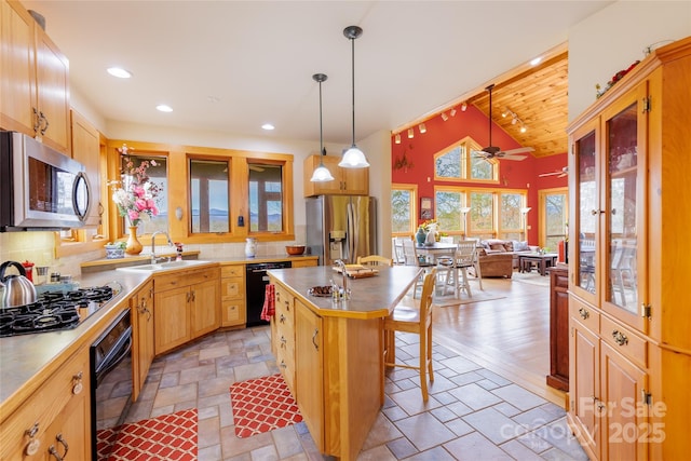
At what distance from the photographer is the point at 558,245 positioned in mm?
2654

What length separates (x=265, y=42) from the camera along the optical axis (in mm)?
2205

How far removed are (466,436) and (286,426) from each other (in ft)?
3.70

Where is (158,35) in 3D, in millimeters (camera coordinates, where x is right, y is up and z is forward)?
(-1272, 1327, 2100)

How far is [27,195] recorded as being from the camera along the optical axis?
1420mm

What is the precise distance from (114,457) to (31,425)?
118cm

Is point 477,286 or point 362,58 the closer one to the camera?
point 362,58

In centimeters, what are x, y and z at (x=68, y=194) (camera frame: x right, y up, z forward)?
(-165, 21, 184)

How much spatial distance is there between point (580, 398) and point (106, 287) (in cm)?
299

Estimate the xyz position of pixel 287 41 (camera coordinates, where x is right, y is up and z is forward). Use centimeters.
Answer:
(-41, 134, 220)

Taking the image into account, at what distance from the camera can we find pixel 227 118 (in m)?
3.77

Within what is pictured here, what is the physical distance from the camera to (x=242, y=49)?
2283 mm

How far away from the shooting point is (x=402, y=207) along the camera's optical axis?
26.2ft

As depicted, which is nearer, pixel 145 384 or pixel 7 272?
pixel 7 272

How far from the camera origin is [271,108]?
3480mm

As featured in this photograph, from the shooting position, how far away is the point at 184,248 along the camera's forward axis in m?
4.09

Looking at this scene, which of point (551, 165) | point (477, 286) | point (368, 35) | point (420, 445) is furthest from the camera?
point (551, 165)

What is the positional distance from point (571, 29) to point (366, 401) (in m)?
2.72

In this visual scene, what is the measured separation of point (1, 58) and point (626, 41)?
313 centimetres

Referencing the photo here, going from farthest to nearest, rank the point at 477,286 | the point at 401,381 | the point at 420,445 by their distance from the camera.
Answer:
1. the point at 477,286
2. the point at 401,381
3. the point at 420,445

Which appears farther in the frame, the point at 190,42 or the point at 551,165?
the point at 551,165

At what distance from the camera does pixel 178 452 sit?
5.86ft

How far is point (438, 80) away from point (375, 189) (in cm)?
194
